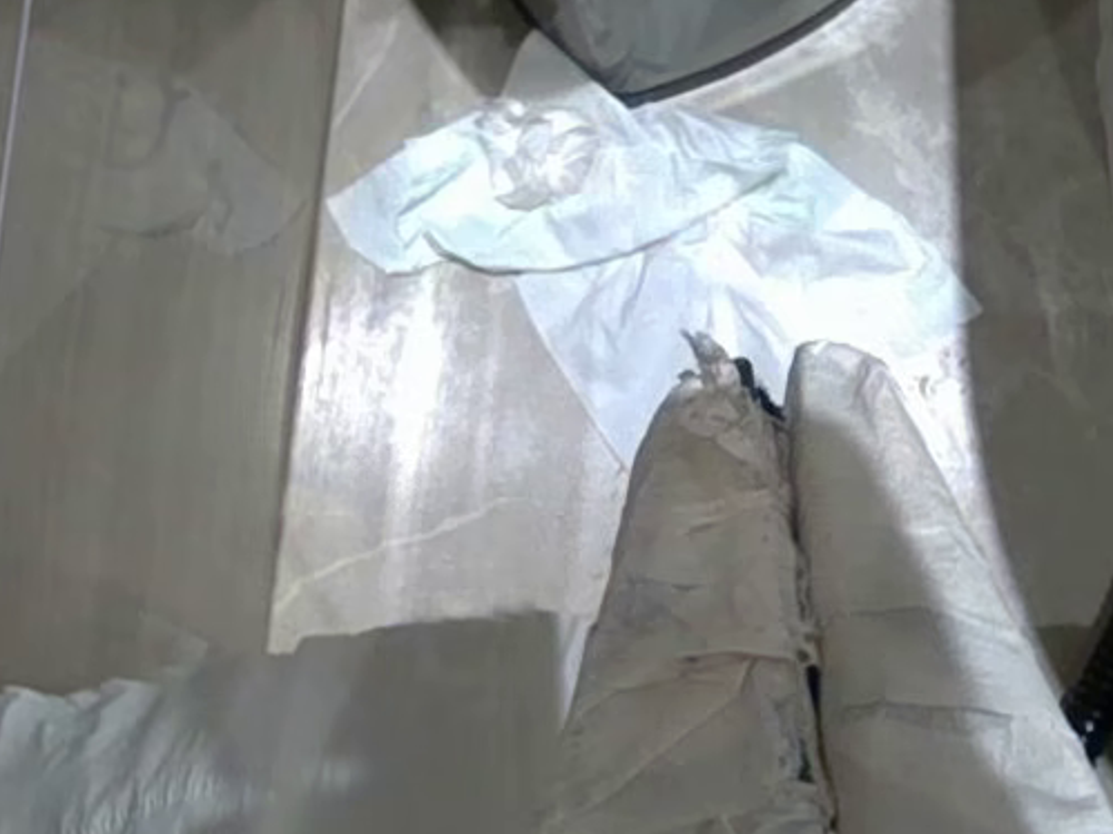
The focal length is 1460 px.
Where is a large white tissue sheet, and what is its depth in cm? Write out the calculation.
Position in the image: (670, 224)
Edge pixels: (562, 370), (752, 127)
Size in the image = √((752 − 562)² + (370 − 127)²) = 308 px
Actual size ≈ 13.4 cm
Distance = focal length × actual size ÷ size in the image = 1460 × 13.4 ÷ 308 = 63.5 cm
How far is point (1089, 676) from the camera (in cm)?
63.8
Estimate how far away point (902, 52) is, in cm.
65.2
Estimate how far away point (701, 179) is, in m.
0.630
